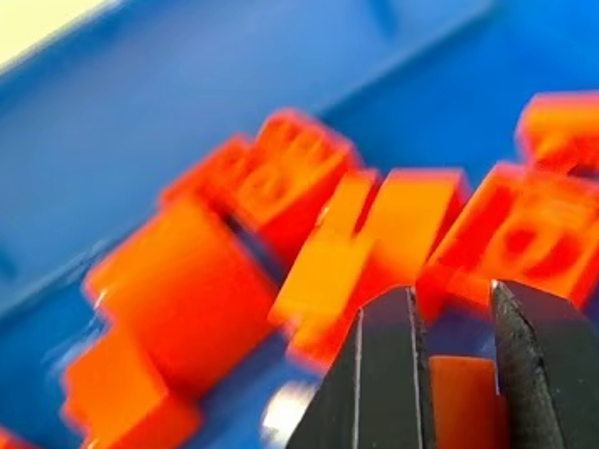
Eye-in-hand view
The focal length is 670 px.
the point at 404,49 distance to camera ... 220 mm
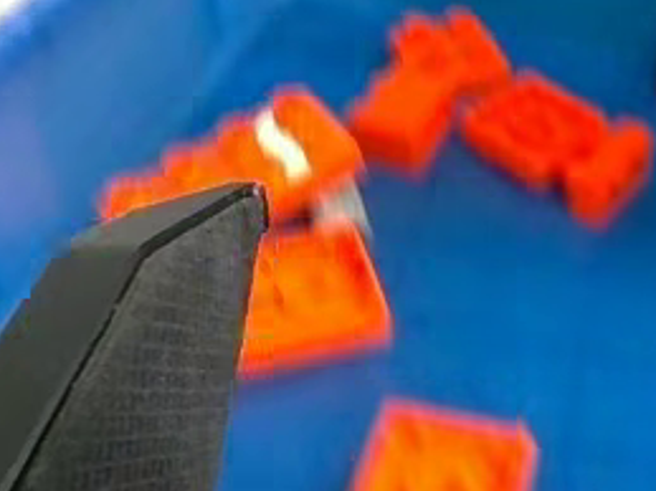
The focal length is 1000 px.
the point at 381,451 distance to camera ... 201 mm
